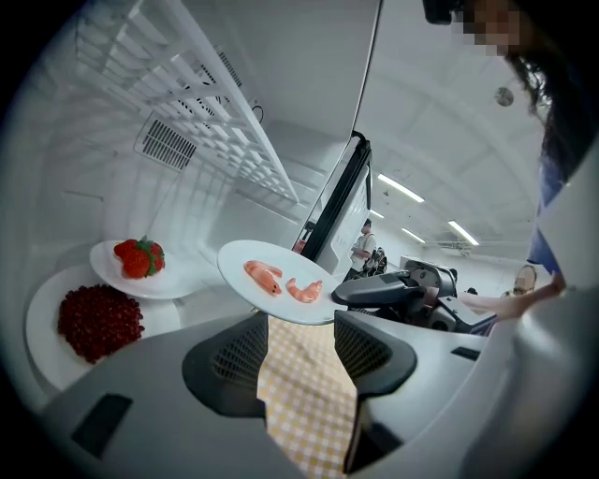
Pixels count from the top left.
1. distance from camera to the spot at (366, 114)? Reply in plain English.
About 211.6cm.
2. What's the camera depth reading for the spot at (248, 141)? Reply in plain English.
Roughly 11.7cm.
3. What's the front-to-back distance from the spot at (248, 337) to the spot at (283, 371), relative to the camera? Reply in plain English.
The spot at (283, 371) sits 11.6cm further back.
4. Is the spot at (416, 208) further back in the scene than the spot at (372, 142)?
yes
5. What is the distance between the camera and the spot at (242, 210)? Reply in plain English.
The depth is 31.4cm.
